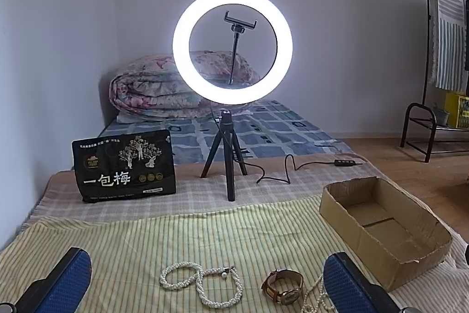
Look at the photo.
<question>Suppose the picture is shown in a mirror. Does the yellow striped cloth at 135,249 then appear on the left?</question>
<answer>no</answer>
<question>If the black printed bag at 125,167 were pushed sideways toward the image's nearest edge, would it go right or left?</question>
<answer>left</answer>
